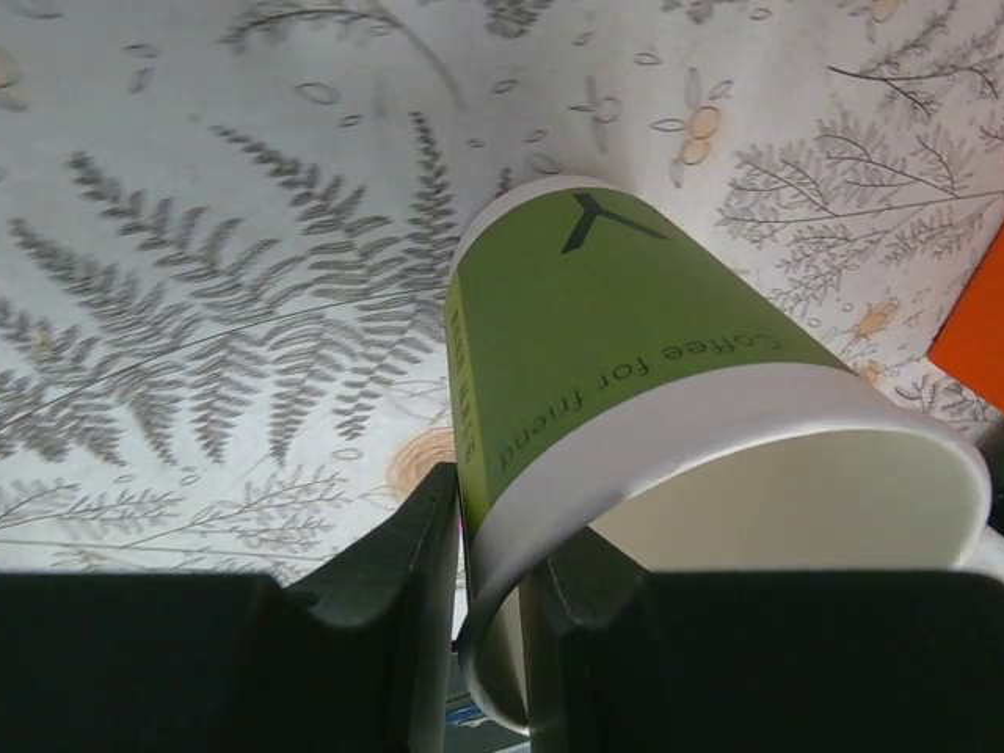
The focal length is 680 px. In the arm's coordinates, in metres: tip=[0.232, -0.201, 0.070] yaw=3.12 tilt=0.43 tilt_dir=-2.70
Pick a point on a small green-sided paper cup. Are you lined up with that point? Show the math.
Small green-sided paper cup: pixel (664, 422)
Where the gripper would land: (411, 326)
Error right in the picture ≈ 0.008 m
Error up in the picture ≈ 0.048 m, after correcting for the viewing angle (in raw pixels, the point is below the landing spot)
Picture right, in the arm's axes = (cos(yaw), sin(yaw)) = (cos(3.12), sin(3.12)) = (-1.000, 0.022)
Picture up, in the arm's axes = (-sin(yaw), cos(yaw)) = (-0.022, -1.000)
Move = error right × picture right + error up × picture up = 0.008 × (-1.000, 0.022) + 0.048 × (-0.022, -1.000) = (-0.009, -0.048) m
New position = tip + move = (0.232, -0.201) + (-0.009, -0.048) = (0.223, -0.249) m
Distance to move = √((-0.009)² + (-0.048)²) = 0.049 m
Lined up (within 0.02 m)? 0.049 ≥ 0.02, so no
